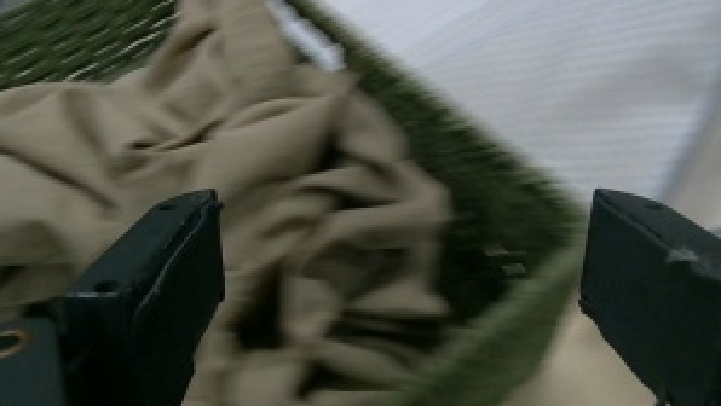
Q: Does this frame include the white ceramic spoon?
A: nope
